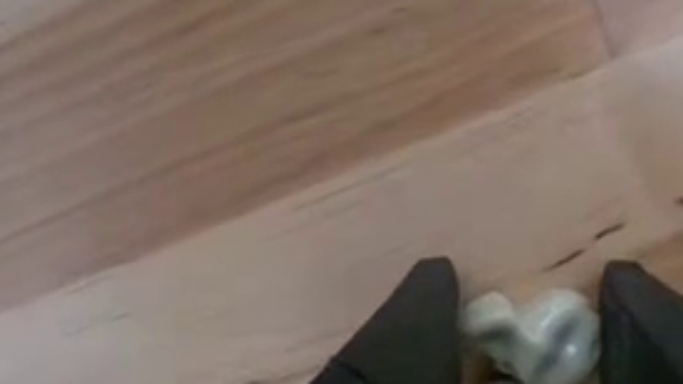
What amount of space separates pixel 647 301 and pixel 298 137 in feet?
0.159

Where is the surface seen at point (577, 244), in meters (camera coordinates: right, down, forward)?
(0.032, 0.007, 0.106)

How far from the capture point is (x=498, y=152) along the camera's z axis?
0.104 meters

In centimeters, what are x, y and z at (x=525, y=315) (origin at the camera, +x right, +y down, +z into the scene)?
(2.5, 1.6, 10.5)

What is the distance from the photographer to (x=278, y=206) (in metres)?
0.110

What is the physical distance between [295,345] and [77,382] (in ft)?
0.101

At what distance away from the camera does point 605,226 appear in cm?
10.5

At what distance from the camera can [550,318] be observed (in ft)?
0.341

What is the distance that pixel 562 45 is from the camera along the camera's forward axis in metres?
0.100

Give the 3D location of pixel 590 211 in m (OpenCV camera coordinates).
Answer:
(0.034, 0.003, 0.105)

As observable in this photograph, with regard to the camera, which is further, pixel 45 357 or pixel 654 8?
pixel 45 357

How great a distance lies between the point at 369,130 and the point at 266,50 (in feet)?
0.055

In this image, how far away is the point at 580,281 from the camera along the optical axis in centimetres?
10.7

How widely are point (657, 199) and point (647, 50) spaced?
0.066ft

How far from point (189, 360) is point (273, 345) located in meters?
0.012

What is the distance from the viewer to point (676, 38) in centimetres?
9.8

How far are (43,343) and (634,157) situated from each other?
0.277 ft

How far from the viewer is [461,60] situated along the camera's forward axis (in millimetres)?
102

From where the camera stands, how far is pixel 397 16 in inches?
4.00
